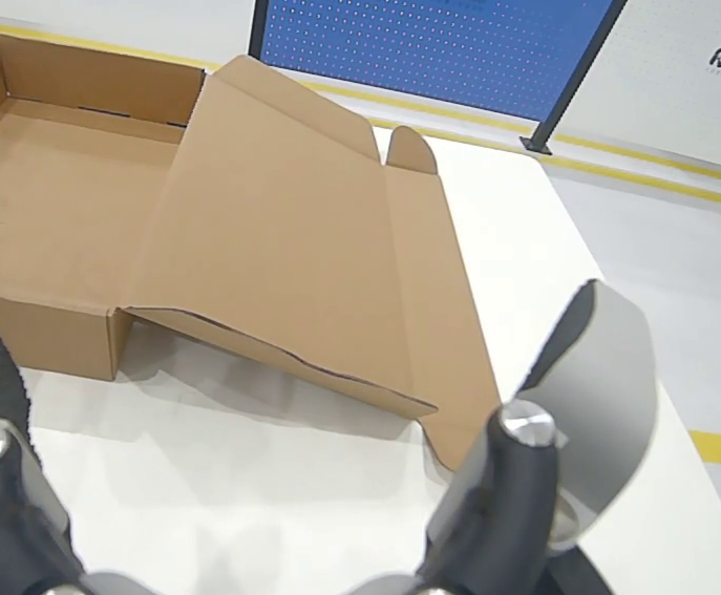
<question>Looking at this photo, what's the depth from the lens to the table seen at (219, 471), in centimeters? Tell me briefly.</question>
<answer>28.0 centimetres.</answer>
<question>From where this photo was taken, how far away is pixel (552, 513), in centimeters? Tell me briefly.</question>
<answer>It's 7.9 centimetres away.</answer>
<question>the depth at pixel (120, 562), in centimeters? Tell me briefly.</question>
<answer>Looks like 23.2 centimetres.</answer>
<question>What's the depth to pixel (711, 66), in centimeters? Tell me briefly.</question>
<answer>246.6 centimetres or so.</answer>
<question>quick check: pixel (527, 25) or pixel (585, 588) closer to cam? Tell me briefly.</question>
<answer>Pretty sure it's pixel (585, 588).</answer>
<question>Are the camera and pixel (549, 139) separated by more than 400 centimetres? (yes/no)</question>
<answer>no</answer>
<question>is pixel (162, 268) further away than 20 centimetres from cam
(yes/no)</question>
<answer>yes</answer>
